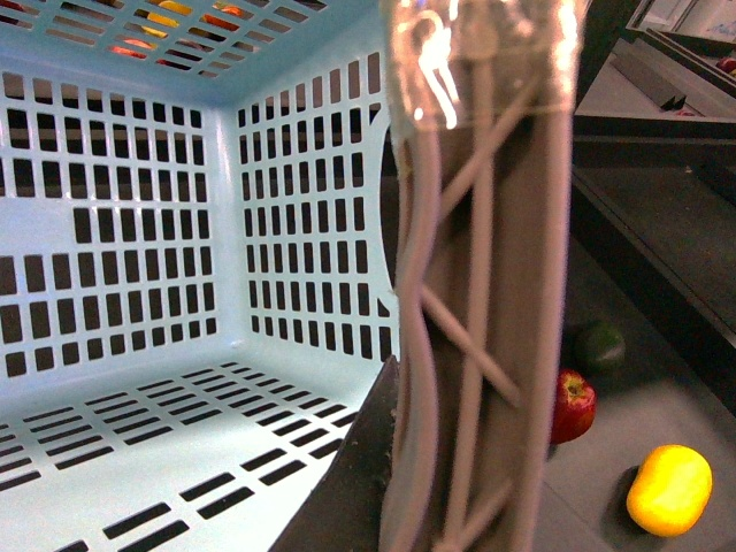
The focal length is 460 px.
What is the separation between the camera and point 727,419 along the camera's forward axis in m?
0.66

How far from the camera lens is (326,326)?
1.060ft

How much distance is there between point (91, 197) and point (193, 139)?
81mm

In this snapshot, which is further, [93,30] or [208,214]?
[208,214]

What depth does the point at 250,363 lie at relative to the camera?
0.33 m

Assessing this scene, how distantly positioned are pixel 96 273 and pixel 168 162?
8.8 centimetres

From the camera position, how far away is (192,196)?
0.31 metres

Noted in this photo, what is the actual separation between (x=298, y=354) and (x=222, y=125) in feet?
0.55

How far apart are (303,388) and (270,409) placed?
3.1 cm

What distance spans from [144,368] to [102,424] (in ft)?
0.19

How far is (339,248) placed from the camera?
31.9cm

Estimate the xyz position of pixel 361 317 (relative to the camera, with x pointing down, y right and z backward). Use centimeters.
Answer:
(2.2, -0.4, -28.6)

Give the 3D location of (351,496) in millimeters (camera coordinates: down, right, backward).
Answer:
(31, -2, -66)

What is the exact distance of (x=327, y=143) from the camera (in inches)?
11.07

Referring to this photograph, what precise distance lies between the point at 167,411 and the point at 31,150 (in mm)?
163

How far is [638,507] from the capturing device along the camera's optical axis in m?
0.47

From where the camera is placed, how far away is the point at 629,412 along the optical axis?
627 mm

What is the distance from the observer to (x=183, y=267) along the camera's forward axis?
1.006ft

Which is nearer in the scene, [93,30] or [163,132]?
[93,30]

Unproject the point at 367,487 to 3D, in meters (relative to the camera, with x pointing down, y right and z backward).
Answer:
(0.031, 0.000, -0.068)
